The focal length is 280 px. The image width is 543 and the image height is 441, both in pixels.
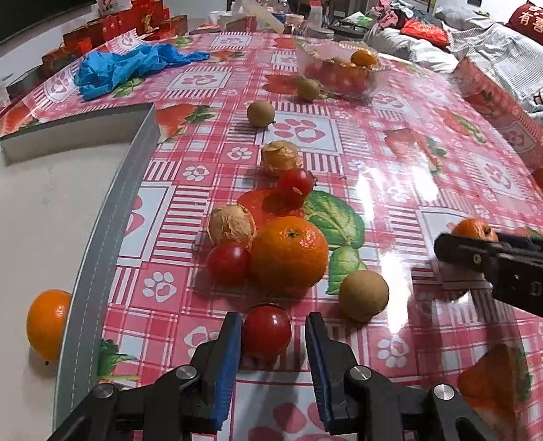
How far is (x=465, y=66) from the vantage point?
45.8cm

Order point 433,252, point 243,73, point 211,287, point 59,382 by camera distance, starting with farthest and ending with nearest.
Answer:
1. point 243,73
2. point 433,252
3. point 211,287
4. point 59,382

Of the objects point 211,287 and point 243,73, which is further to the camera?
point 243,73

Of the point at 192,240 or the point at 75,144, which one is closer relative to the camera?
the point at 192,240

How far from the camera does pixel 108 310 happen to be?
5.01 inches

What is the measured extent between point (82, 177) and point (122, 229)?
8.3 centimetres

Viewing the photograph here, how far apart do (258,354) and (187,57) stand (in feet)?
1.502

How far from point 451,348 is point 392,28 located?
8.811 feet

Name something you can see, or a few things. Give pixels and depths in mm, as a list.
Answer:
- small red tomato (268,331): 109 mm
- grey tray (105,256): 131 mm

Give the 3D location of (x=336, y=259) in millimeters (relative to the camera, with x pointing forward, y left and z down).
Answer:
(160, -38, 23)

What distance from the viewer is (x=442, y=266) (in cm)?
16.1

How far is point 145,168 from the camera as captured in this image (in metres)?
0.200

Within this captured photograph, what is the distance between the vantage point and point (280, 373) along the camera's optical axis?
0.379ft

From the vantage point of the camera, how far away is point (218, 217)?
0.147 metres

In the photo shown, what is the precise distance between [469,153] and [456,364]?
273 mm

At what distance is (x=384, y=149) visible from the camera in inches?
9.72

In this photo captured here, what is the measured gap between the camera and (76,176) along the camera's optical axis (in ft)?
0.629

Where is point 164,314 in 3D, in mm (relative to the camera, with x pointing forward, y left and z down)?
(130, 56, 47)
